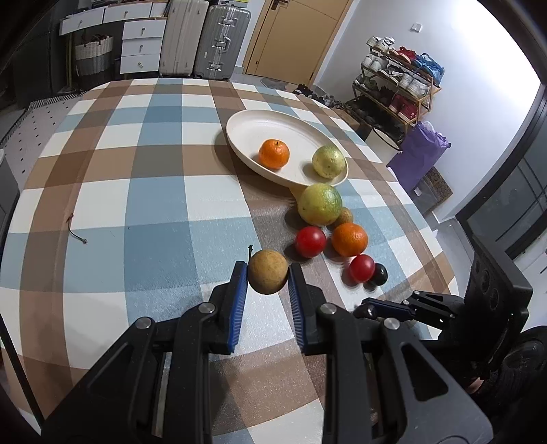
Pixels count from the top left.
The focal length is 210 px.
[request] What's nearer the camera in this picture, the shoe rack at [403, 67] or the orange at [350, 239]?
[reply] the orange
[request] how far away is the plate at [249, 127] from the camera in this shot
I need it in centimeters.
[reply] 39.1 centimeters
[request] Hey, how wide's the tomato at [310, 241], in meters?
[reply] 0.038 meters
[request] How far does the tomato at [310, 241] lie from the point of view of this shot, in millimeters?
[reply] 235 millimeters
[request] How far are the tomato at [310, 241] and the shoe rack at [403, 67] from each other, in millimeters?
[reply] 2150 millimeters
